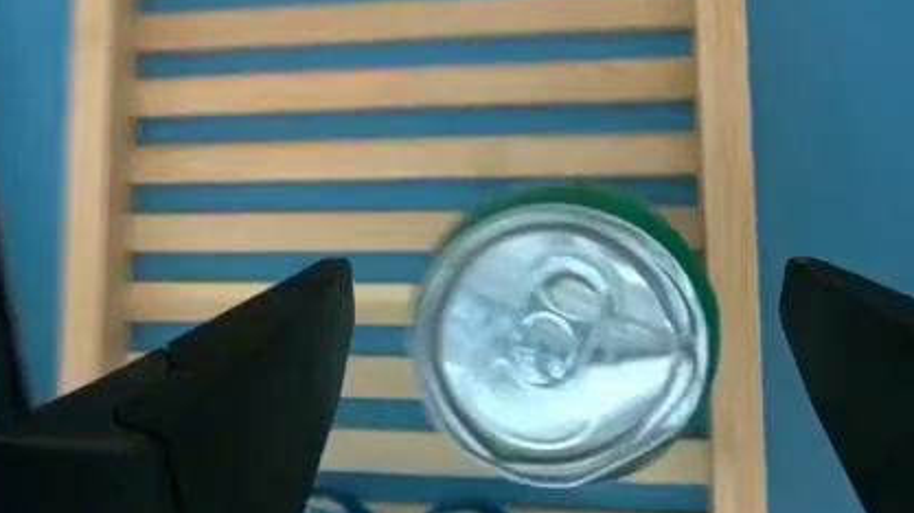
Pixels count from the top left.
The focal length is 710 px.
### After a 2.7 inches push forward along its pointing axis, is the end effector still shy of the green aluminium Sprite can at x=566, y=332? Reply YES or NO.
NO

